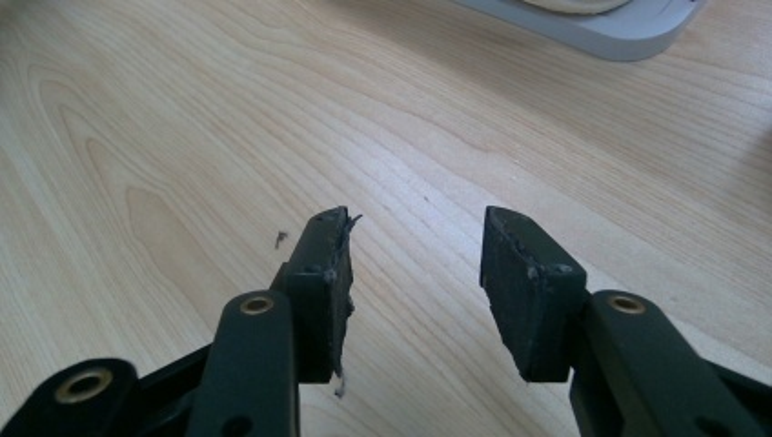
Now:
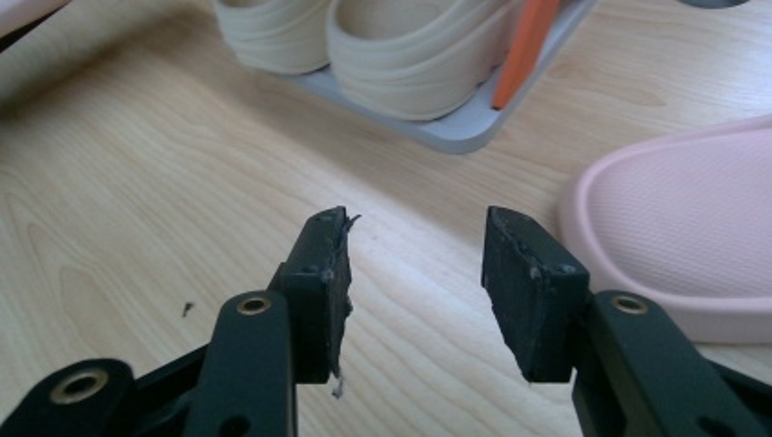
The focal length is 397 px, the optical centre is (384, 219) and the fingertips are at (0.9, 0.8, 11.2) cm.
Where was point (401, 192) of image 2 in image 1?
[550, 107]
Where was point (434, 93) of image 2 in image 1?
out of view
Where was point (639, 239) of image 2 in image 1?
out of view
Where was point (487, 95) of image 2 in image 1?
out of view
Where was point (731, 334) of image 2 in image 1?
out of view
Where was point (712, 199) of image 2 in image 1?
out of view
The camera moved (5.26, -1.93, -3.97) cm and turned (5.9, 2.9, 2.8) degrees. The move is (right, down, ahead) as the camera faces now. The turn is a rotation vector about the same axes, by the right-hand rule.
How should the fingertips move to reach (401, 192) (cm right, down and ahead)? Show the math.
Same point in image 1: (550, 107)
Lens distortion: small
Corrected for the turn = (550, 107) rotated by (-5.9, -2.9, -2.8) degrees = (519, 145)
Shift in x = 519 − 401 = 118 px
Pixels from centre = 519 − 384 = 135 px
Depth = (focal length × move right − pixels from centre × move ahead) ÷ shift = (397 × 5.26 − 135 × (-3.97)) ÷ 118 = (2088.22 − (-535.95)) ÷ 118 = 2624.17 ÷ 118 = 22.2 cm
Right of the camera = (x − centre x) × depth ÷ focal length = (401 − 384) × 22.2 ÷ 397 = 1.0 cm
Down from the camera = (y − centre y) × depth ÷ focal length = (192 − 219) × 22.2 ÷ 397 = -1.5 cm
From the fingertips = (right, down, depth) − fingertips = (1.0, -1.5, 22.2) − (0.9, 0.8, 11.2) = (0.1, -2.3, 11.0) cm
Between the fingers? no
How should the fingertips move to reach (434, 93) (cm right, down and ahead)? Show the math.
Same point in image 1: out of view, so can't triangulate
Depth ≈ 20.8 cm
Right of the camera = (x − centre x) × depth ÷ focal length = (434 − 384) × 20.8 ÷ 397 = 2.6 cm
Down from the camera = (y − centre y) × depth ÷ focal length = (93 − 219) × 20.8 ÷ 397 = -6.6 cm
From the fingertips = (right, down, depth) − fingertips = (2.6, -6.6, 20.8) − (0.9, 0.8, 11.2) = (1.7, -7.4, 9.6) cm
Between the fingers? no
